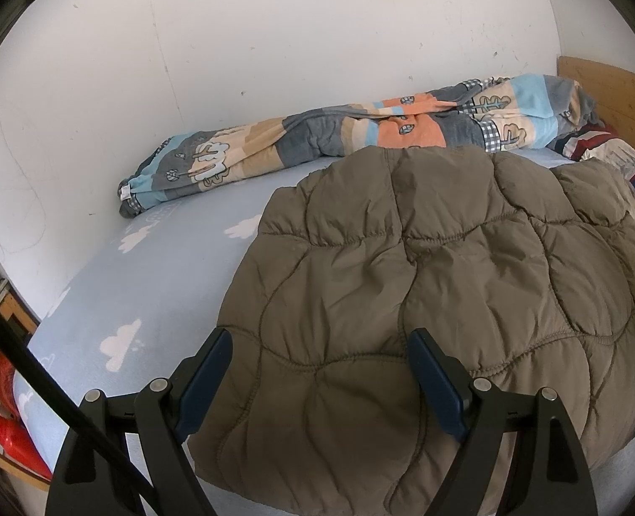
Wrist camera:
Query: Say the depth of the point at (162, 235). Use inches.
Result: 21.0
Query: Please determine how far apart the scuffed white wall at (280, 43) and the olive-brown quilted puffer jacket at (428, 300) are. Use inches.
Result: 45.2
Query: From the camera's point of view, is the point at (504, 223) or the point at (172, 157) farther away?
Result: point at (172, 157)
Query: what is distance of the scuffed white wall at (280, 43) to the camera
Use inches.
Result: 31.2
